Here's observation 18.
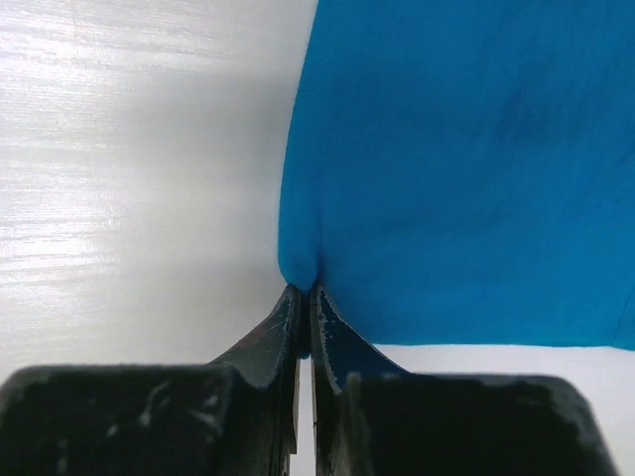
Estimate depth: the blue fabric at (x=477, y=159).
0.150 m
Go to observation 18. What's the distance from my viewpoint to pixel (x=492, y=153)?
0.150 m
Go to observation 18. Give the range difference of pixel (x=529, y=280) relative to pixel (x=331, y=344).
0.092 m
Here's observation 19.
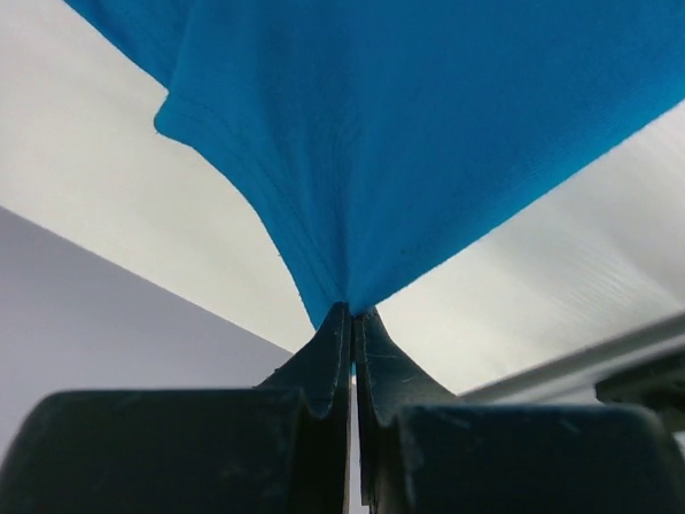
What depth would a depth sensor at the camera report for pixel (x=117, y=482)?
0.031 m
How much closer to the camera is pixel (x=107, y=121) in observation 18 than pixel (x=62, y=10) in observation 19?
0.076 m
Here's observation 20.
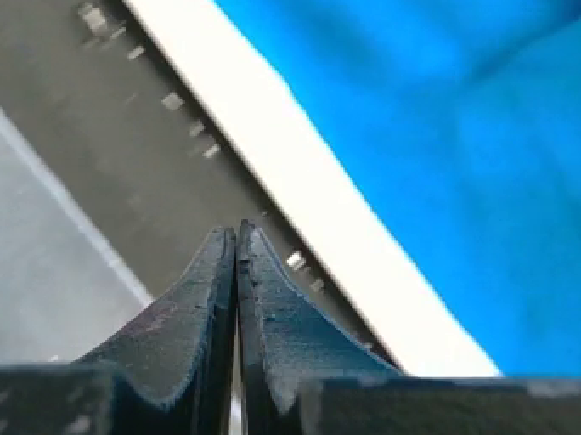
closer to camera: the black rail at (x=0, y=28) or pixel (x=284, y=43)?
pixel (x=284, y=43)
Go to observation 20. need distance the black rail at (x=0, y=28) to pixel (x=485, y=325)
0.229 m
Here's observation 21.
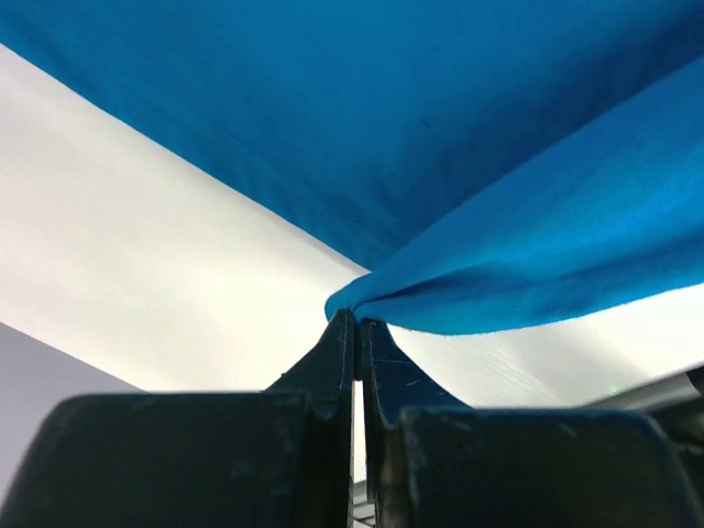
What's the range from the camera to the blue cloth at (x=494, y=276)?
0.166 m
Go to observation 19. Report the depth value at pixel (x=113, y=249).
0.325 m
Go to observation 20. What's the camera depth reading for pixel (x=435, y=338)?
0.249 m
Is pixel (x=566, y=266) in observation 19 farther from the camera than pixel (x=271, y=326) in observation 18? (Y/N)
Y
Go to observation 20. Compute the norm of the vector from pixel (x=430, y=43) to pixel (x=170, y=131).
0.122 m
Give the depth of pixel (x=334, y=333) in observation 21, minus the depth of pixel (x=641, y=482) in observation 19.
0.087 m
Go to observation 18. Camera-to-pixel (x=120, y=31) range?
0.108 m
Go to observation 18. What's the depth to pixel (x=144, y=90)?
0.114 m
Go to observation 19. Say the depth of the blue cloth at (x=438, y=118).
0.130 m
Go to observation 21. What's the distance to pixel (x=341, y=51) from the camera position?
0.149 m
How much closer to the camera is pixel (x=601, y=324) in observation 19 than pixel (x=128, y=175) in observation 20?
0.045 m
